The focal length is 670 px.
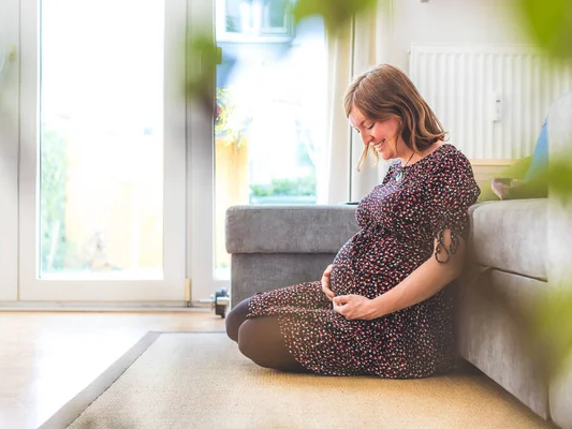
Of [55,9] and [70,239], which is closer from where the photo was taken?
[55,9]

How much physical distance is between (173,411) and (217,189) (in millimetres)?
1157

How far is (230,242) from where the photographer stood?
2223 millimetres

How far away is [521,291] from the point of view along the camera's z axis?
1.01ft

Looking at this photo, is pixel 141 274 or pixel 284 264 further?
pixel 141 274

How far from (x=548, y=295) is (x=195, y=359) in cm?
174

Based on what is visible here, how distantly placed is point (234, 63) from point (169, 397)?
4.45ft

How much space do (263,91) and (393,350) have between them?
1.41 metres

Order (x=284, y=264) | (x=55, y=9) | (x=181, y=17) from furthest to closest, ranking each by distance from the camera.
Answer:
(x=284, y=264), (x=55, y=9), (x=181, y=17)

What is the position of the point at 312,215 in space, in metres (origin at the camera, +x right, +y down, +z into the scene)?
(0.09, 0.00, 2.24)

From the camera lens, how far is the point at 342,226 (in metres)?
2.25

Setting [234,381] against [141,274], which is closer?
[234,381]

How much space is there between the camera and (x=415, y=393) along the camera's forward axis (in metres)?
1.50

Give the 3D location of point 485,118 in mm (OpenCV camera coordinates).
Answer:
(828, -398, 2768)

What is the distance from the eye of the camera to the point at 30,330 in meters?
2.41

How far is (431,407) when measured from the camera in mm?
1394

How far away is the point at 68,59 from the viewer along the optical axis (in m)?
0.30

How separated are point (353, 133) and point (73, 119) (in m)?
2.55

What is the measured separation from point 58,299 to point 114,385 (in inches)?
61.2

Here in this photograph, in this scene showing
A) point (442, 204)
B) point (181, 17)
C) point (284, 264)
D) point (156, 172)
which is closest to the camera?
point (181, 17)

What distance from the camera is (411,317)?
1584mm

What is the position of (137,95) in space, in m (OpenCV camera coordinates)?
(-0.07, -0.05, 0.30)

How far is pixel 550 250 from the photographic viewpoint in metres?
1.09
